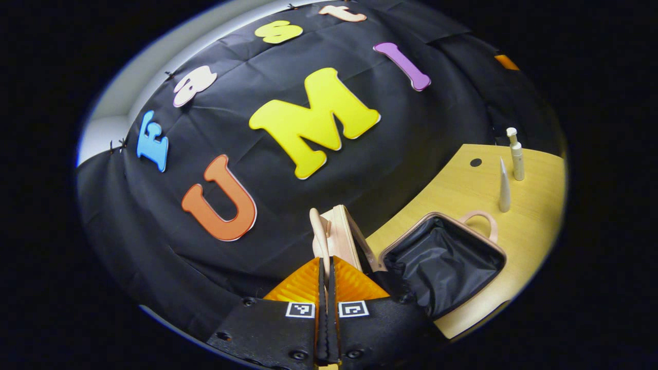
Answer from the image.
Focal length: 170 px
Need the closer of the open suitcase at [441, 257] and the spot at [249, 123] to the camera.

The open suitcase at [441, 257]

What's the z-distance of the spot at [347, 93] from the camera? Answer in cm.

~43.3 centimetres

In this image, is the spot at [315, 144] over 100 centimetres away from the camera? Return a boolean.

False

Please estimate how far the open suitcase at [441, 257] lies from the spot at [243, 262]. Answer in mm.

~676 millimetres

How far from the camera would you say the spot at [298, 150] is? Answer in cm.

~46.2 centimetres

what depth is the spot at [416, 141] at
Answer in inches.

~19.5 inches

